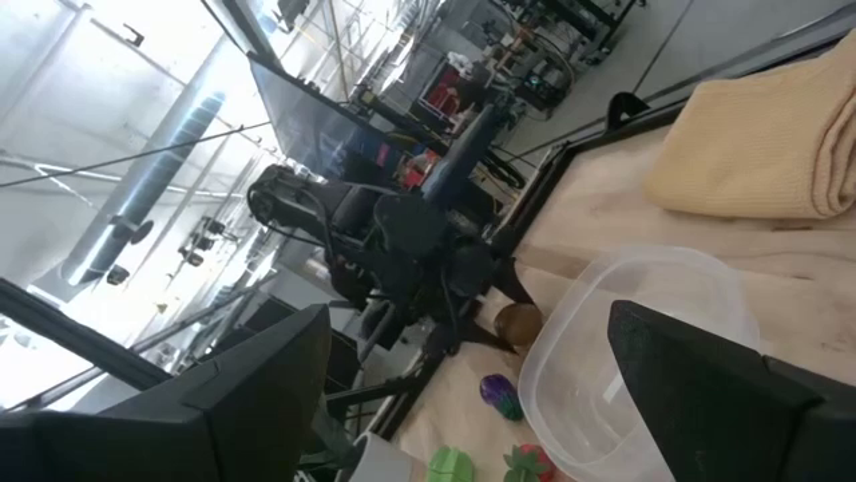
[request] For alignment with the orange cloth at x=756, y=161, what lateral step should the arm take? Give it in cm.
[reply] Right 23.3 cm
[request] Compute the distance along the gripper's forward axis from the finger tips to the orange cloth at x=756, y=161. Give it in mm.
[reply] 229 mm
